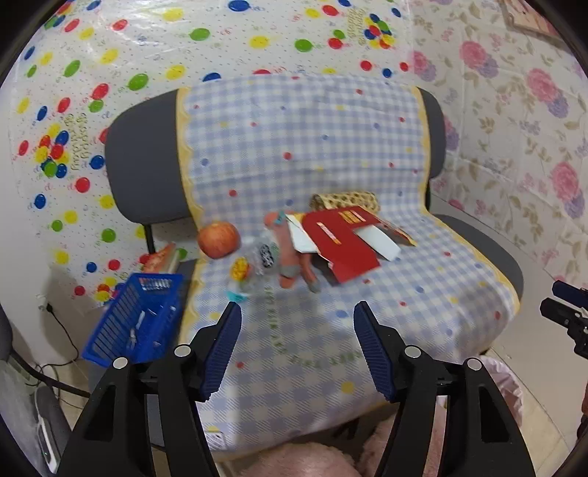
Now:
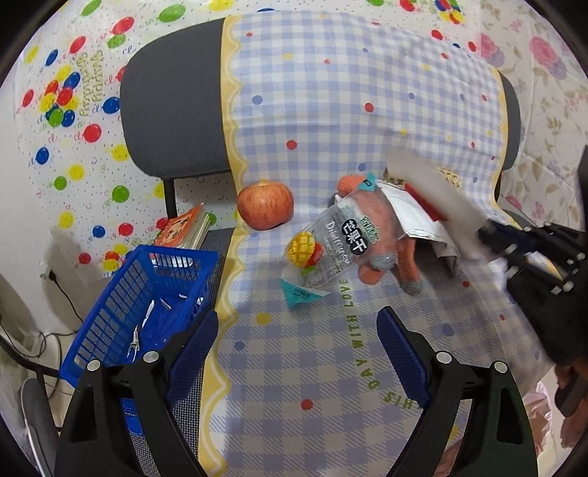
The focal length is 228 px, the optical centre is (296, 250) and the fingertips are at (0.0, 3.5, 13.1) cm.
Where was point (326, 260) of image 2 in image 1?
[252, 274]
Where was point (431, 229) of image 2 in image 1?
[316, 246]
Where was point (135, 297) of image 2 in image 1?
[131, 308]
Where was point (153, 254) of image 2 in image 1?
[141, 278]
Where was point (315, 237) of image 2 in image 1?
[246, 260]
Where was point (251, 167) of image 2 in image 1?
[206, 212]
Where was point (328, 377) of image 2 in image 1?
[253, 347]
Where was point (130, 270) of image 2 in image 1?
[127, 289]
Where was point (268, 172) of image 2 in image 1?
[219, 215]
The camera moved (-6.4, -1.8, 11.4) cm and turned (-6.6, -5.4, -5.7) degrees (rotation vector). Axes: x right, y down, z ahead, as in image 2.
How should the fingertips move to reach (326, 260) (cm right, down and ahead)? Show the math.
Same point in image 1: (252, 274)
Lens distortion: small
With the camera's turn undone = (252, 274) rotated by (6.6, 5.4, 5.7) degrees = (273, 244)
Parallax in x = 273 - 326 = -53 px
Pixels from centre = 273 - 296 = -23 px
Depth = (focal length · move right - pixels from centre · move ahead) / parallax = (228 · (-6.4) - (-23) · 11.4) / (-53) = (-1459.2 - (-262.2)) / (-53) = -1197 / (-53) = 22.6 cm
Right of the camera = (x - centre x) · depth / focal length = (326 - 296) · 22.6 / 228 = 3.0 cm
Down from the camera = (y - centre y) · depth / focal length = (260 - 250) · 22.6 / 228 = 1.0 cm
Offset = (right, down, depth) - fingertips = (3.0, 1.0, 22.6) - (0.0, 3.5, 13.1) = (3.0, -2.5, 9.5) cm
Between the fingers? no
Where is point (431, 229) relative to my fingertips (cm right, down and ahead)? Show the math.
Same point in image 1: (316, 246)
Lens distortion: too large to triangulate
Depth ≈ 18.4 cm
Right of the camera ≈ 12.6 cm
Down from the camera ≈ -1.9 cm
Offset = (right, down, depth) - fingertips = (12.6, -1.9, 18.4) - (0.0, 3.5, 13.1) = (12.6, -5.4, 5.3) cm
Between the fingers? no
